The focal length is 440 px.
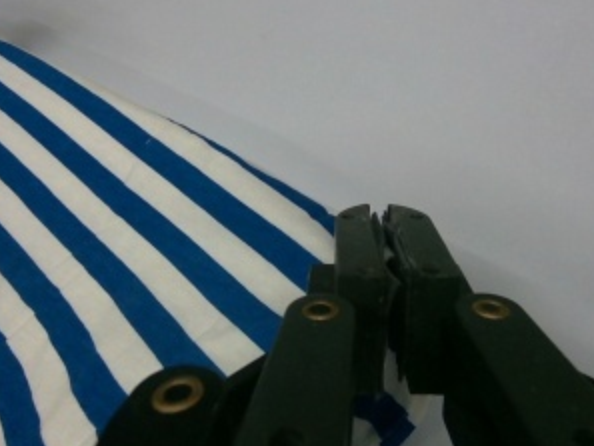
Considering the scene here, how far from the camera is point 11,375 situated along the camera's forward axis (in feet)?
0.382

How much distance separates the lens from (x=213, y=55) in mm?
212

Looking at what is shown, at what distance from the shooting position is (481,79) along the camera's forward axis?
0.538ft

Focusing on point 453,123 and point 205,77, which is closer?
point 453,123

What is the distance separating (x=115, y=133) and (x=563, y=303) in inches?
7.05

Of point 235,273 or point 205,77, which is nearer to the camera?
point 235,273

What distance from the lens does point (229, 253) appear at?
137 mm

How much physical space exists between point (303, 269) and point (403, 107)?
81 millimetres

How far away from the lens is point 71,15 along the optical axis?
10.58 inches

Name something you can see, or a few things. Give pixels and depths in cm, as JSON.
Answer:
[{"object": "shirt", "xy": [69, 237], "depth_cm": 15.8}]

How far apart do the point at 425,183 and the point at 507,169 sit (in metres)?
0.028

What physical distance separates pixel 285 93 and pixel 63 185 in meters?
0.095

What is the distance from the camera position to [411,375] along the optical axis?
0.079 metres

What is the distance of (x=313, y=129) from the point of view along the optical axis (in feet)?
0.563

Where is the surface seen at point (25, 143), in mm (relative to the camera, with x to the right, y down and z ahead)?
(-113, -34, 193)

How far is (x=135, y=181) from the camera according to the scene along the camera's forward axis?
17.2cm

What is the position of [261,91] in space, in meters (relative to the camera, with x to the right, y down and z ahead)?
(-0.015, -0.057, 0.190)

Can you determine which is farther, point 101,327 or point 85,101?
point 85,101
